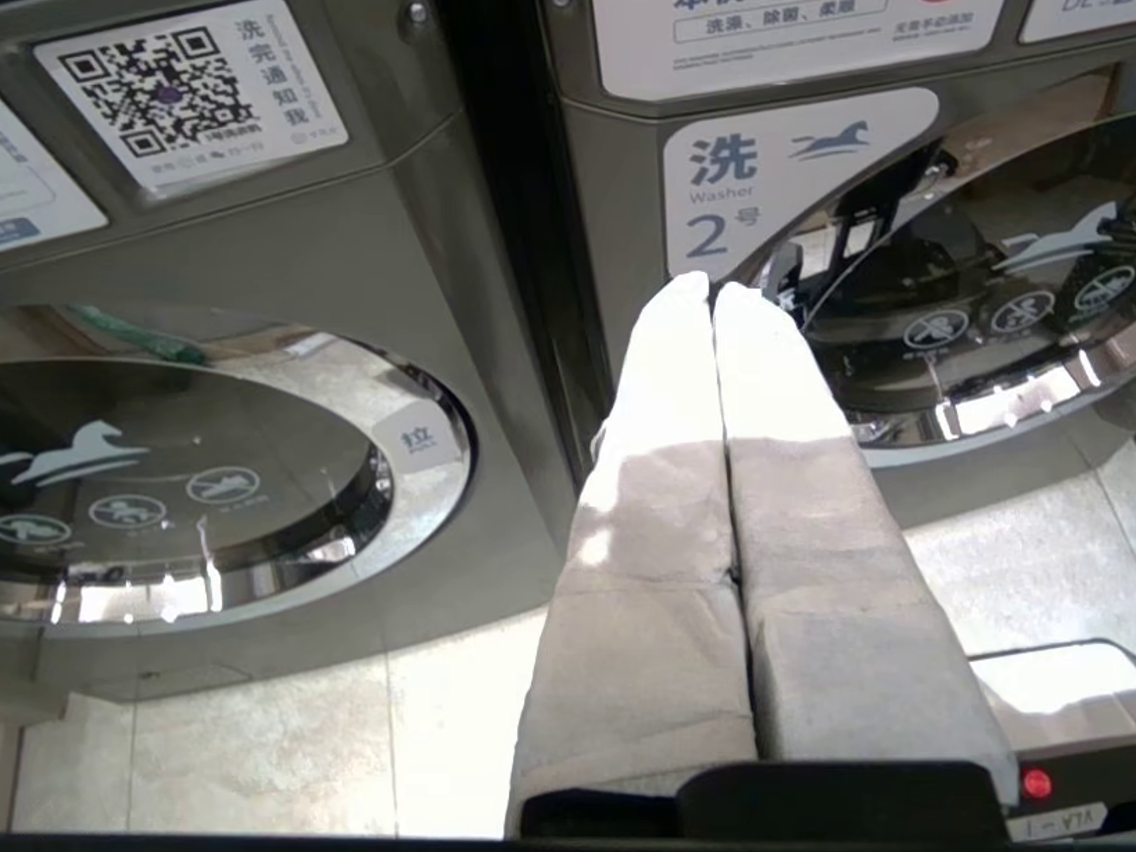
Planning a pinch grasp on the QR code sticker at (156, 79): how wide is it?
6.0 cm
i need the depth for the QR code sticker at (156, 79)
37.5 cm
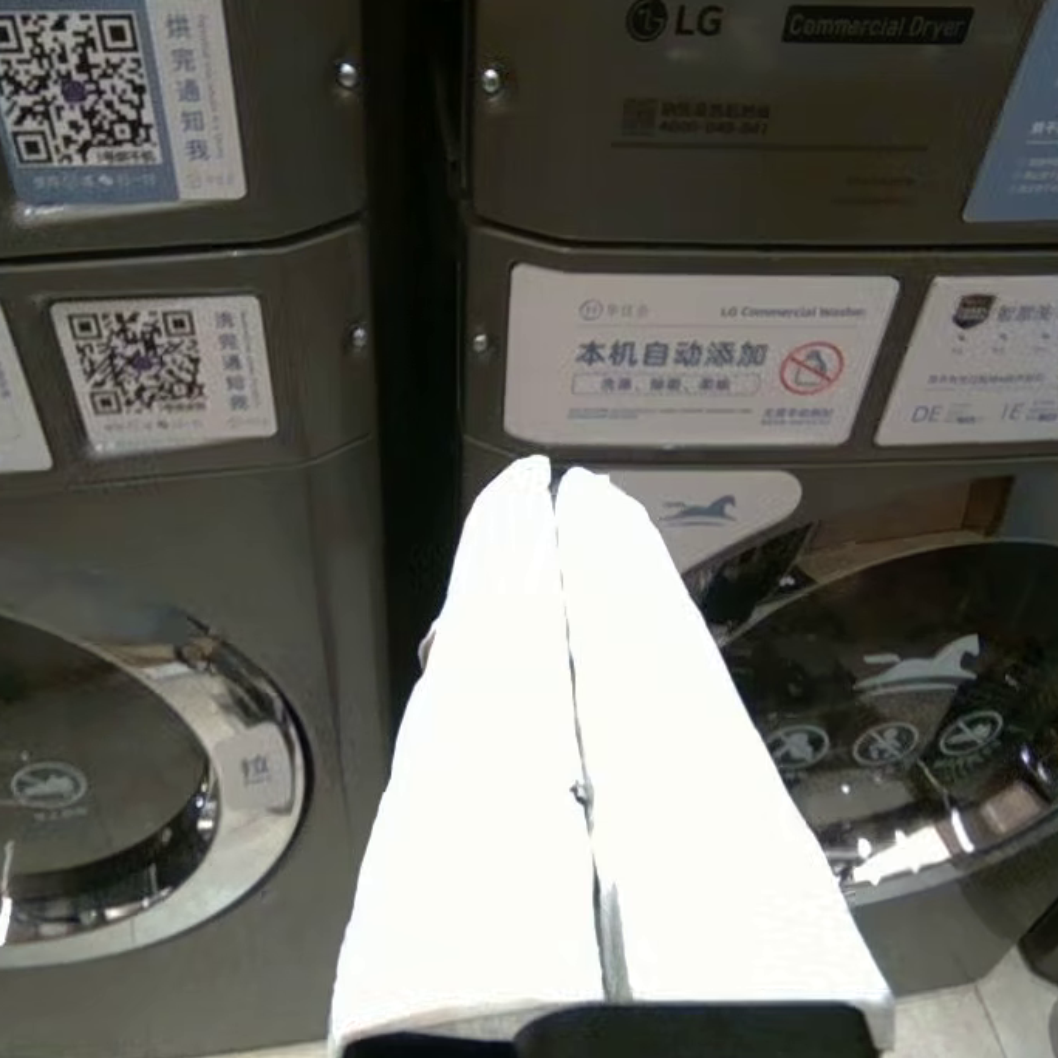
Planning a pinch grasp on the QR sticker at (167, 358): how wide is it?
9.9 cm
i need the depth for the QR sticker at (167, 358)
50.8 cm
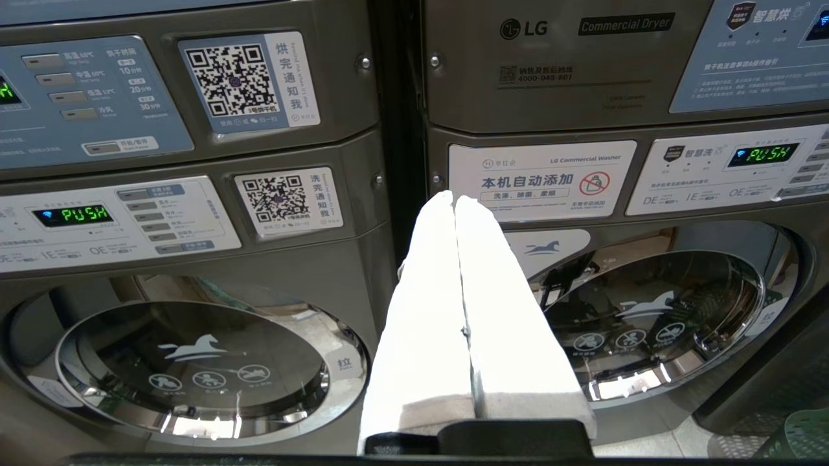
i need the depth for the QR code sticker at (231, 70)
35.1 cm
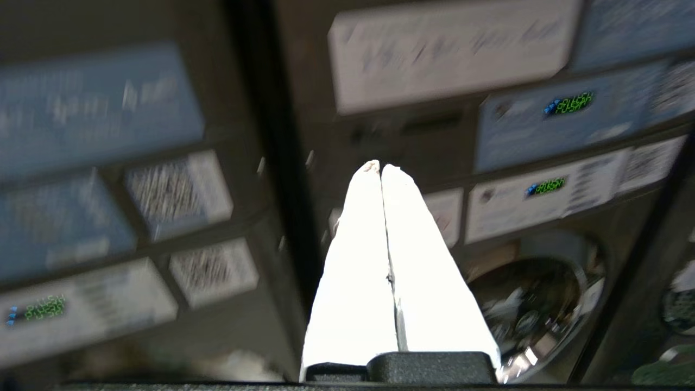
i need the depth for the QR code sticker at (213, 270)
49.6 cm
